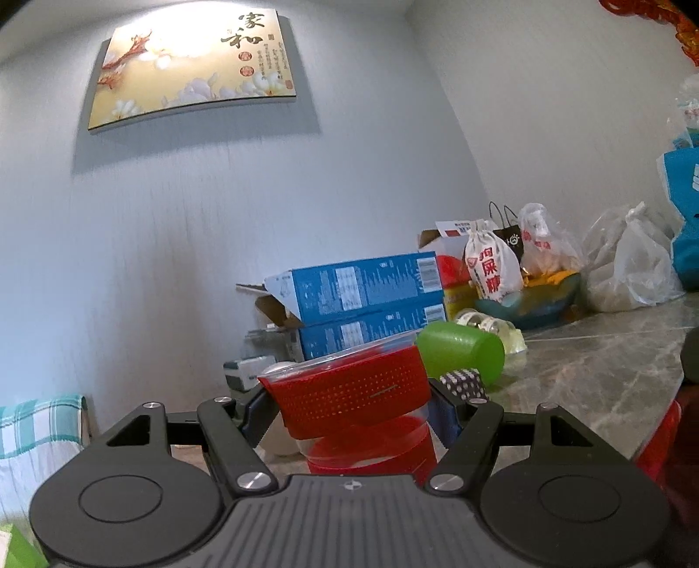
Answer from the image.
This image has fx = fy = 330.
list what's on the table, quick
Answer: blue boxes, green cylinder, plastic bags, white drawstring bag with red characters, blue bag, red items
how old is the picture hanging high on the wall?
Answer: can't tell from the photo
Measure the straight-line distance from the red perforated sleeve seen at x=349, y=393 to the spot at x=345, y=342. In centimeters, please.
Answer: Roughly 47.6 cm
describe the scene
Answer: A black two-fingered gripper is in the foreground, with a red dotted item between its fingers and a cluttered grey marbled surface behind it. Boxes, plastic bags and a green cylindrical item sit along the surface. A framed picture with Chinese characters hangs high on the pale wall.
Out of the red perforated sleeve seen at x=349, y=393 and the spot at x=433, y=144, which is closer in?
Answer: The red perforated sleeve seen at x=349, y=393
